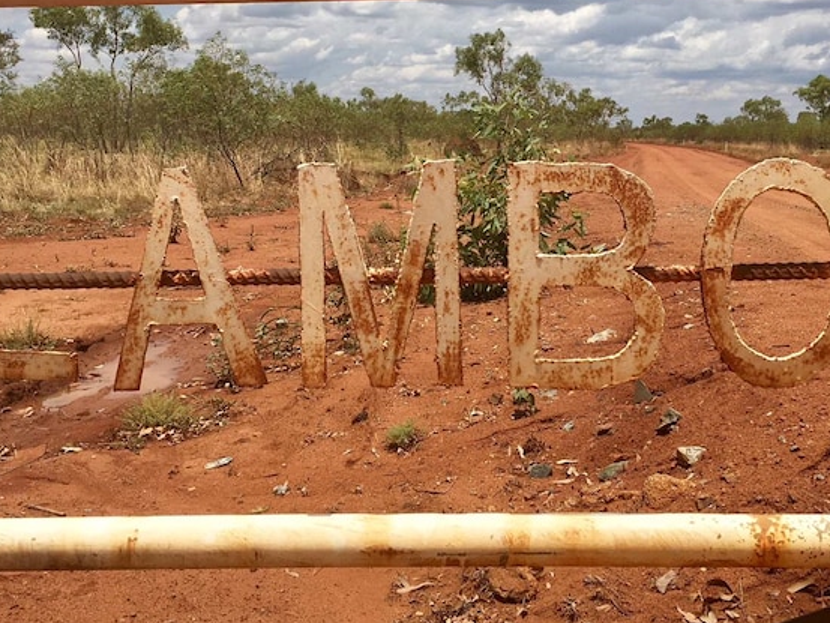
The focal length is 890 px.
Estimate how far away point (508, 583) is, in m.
3.150
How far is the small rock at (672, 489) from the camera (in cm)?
342.8
